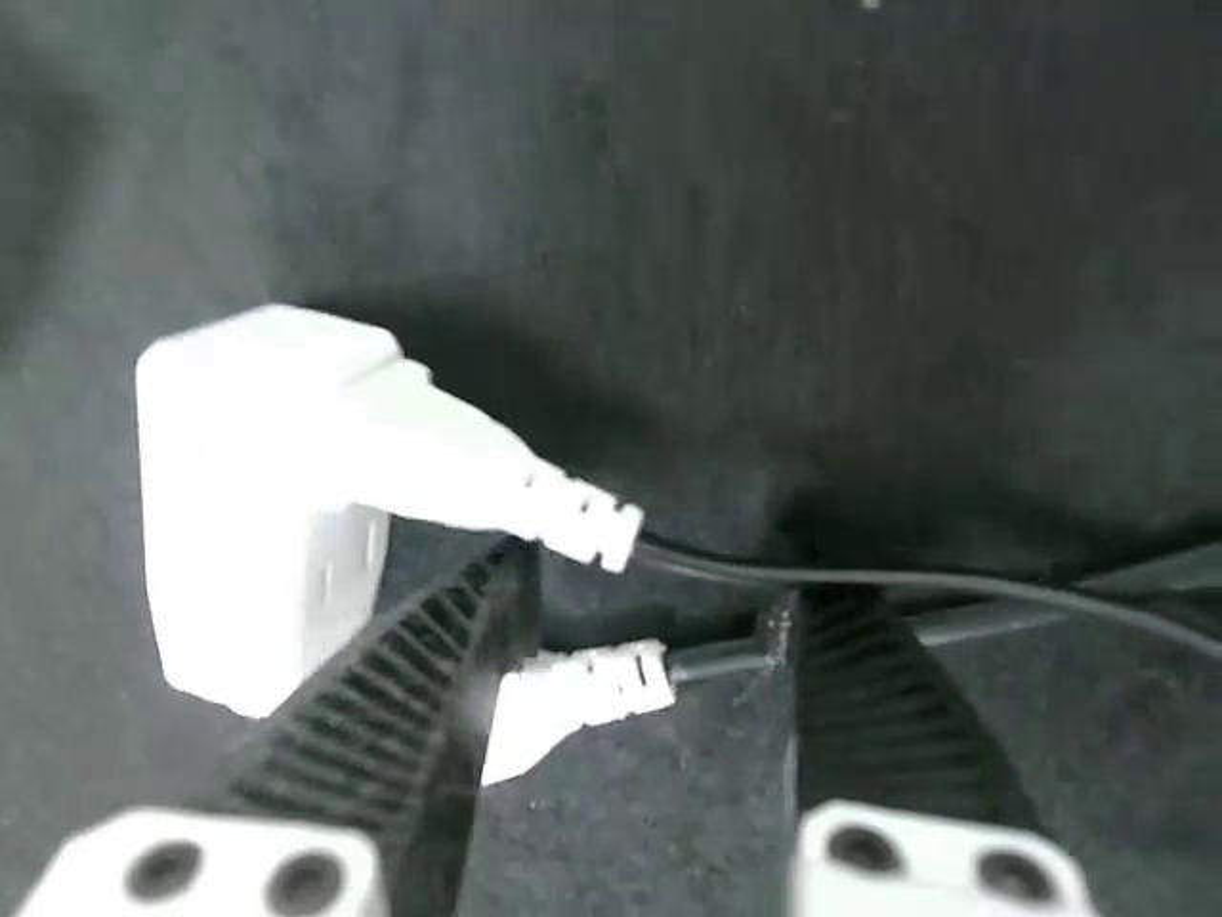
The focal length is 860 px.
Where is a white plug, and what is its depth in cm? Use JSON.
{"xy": [575, 694], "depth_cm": 12.6}
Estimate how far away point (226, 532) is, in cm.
11.0
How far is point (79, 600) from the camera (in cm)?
14.8
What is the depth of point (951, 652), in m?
0.118
